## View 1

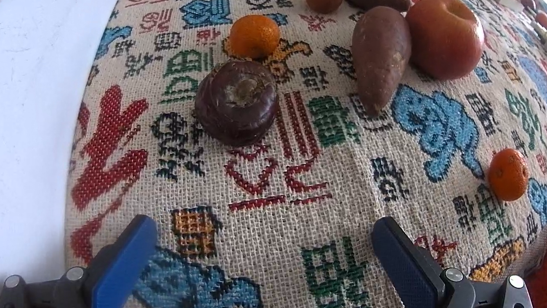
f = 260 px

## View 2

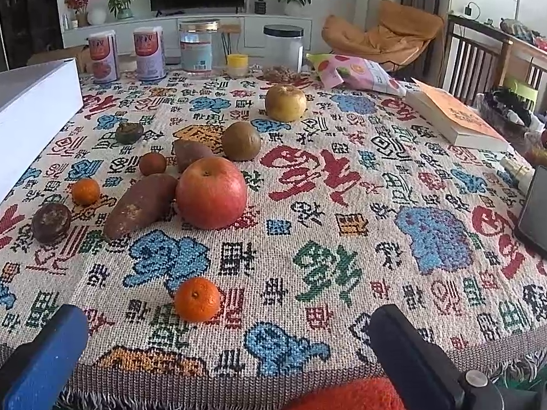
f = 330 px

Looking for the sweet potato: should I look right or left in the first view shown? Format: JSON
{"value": "right"}
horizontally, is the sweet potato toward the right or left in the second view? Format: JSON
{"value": "left"}
